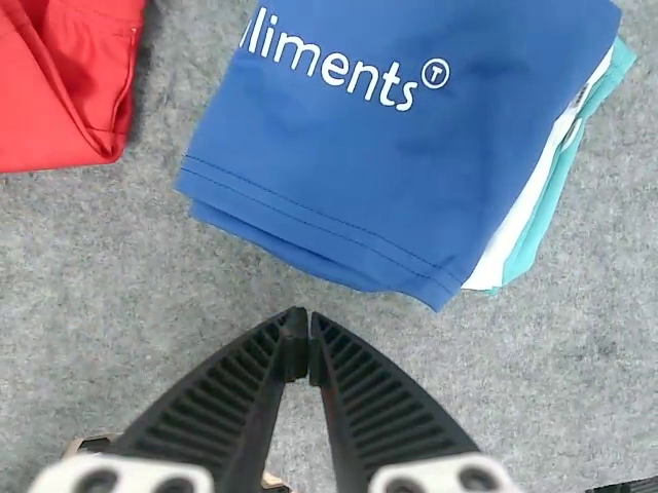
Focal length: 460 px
- what is distance of the blue shirt at x=411, y=154 to the camera
In m, please. Roughly is fine. Leave out the unit.
= 0.21
- Find the distance between the surface at x=488, y=210 and the camera. In m, please. Roughly is fine. Leave out the unit.
= 0.21
- How much farther from the camera is the surface at x=540, y=259 than the surface at x=567, y=85 (m)? Roughly is fine. Leave out the unit.
= 0.09
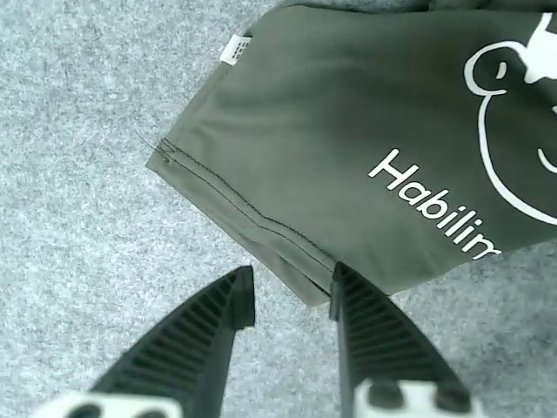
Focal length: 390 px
- what is distance of the stitched hem at x=244, y=218 to the camera
In m, please. Roughly is fine. Leave out the unit.
= 0.23
- Find the distance between the surface at x=401, y=233 and the camera. In m, please. Roughly is fine. Leave out the unit.
= 0.23
- How much farther from the camera is the surface at x=312, y=103 than the surface at x=385, y=313 (m)? Roughly is fine. Leave out the unit.
= 0.10
